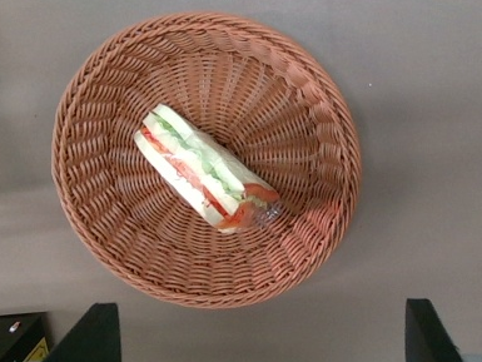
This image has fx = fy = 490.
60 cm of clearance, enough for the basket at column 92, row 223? yes
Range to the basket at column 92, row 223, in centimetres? 49.0 cm, roughly.
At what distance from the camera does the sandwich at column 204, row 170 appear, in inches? Close to 16.3 in.
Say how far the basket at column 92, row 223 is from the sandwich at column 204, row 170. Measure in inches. They're about 6.3 in apart.
